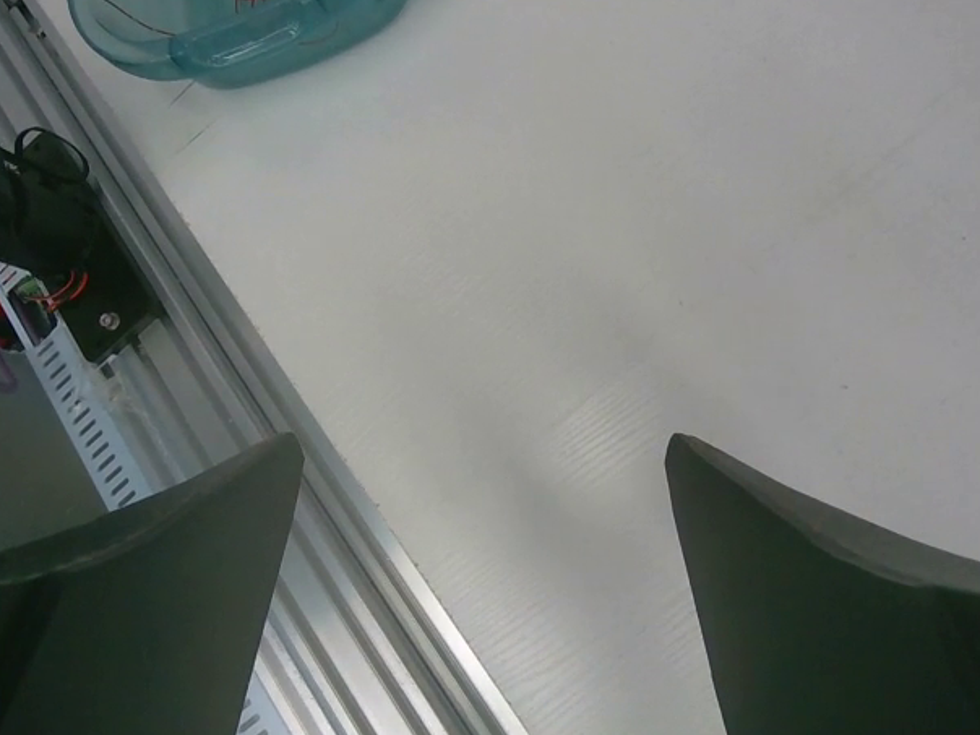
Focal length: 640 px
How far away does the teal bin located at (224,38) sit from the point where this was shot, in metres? About 0.387 metres.
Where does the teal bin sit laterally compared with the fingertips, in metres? Left by 0.159 metres.
